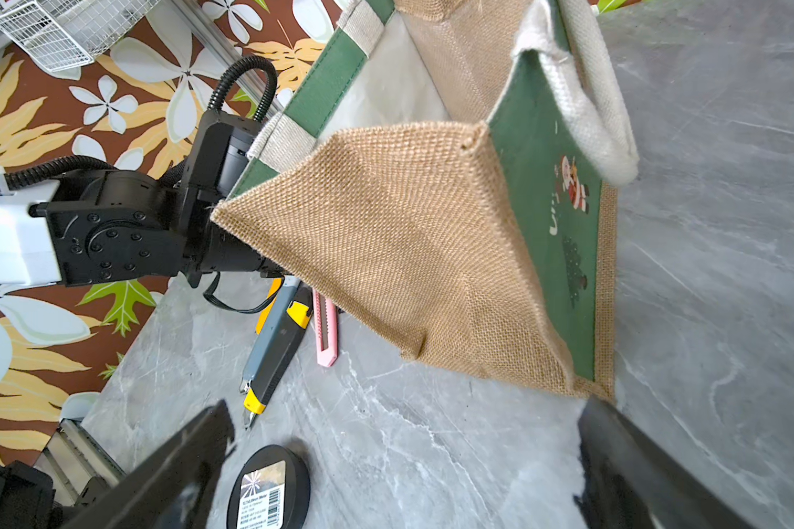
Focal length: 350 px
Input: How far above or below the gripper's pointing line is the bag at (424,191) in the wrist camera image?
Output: 2.8 cm up in the wrist view.
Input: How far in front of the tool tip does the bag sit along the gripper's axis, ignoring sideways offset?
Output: Around 9.0 cm forward.
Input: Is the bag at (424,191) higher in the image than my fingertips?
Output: Yes.
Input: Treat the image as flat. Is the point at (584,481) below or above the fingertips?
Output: The point at (584,481) appears below the fingertips in the image.
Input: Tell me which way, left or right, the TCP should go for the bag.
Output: Hmm, right.
